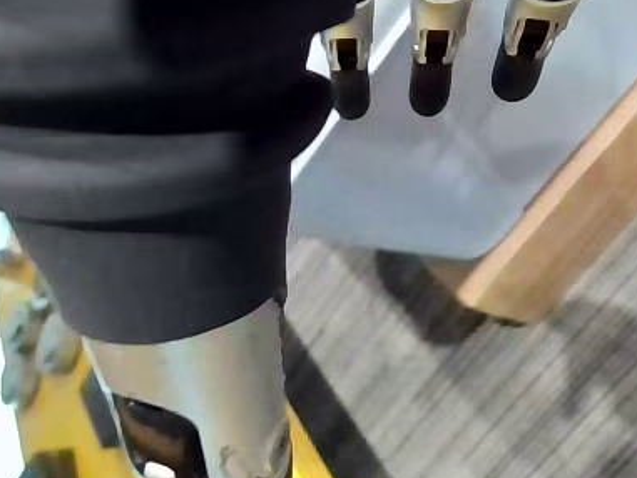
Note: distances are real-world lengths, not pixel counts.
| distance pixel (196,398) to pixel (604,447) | 22.2 inches |
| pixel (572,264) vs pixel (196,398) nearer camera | pixel (196,398) |
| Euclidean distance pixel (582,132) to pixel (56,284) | 16.6 inches |
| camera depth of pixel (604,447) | 19.8 inches |
